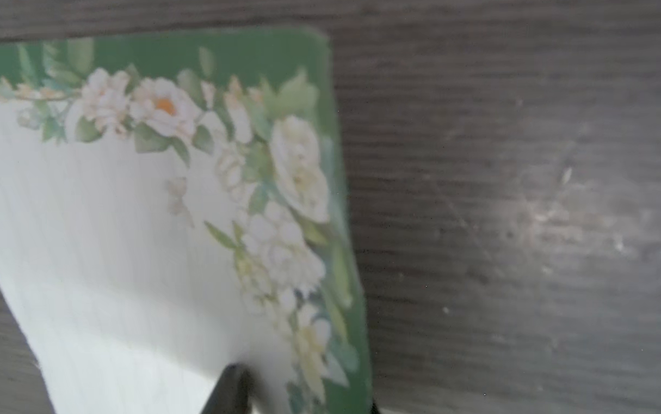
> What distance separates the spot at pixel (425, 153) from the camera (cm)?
7 centimeters.
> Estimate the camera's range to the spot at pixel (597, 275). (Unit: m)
0.07 meters.
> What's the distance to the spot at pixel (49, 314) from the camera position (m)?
0.10 meters.
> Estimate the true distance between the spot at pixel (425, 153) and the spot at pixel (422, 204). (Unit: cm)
1 centimeter.
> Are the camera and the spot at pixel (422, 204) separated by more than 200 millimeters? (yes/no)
No.
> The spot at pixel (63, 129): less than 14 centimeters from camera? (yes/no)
Yes.
